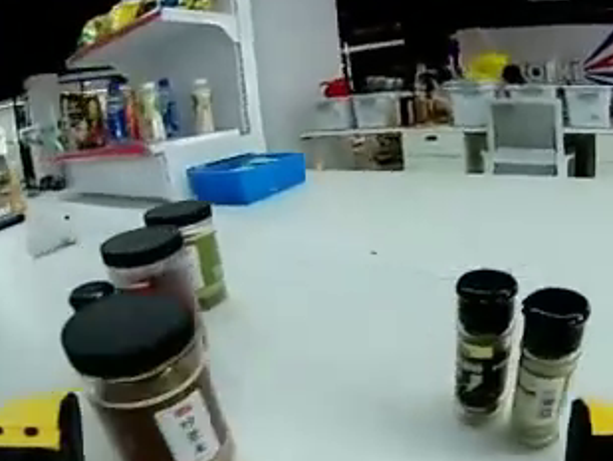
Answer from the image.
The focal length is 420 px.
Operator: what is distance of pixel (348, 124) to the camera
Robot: 281.7 centimeters
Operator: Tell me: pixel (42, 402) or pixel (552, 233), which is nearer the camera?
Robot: Pixel (42, 402)
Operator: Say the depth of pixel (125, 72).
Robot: 150.5 centimeters
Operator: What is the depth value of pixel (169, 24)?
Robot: 105.3 centimeters
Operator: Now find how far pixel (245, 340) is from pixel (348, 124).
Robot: 256.4 centimeters
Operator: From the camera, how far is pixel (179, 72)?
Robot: 134.6 centimeters
